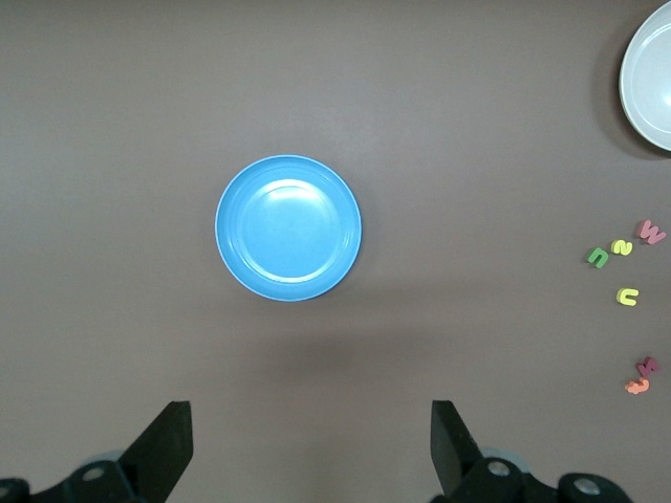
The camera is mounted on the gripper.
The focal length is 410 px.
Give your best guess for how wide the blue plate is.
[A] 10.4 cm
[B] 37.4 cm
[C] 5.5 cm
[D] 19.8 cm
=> D
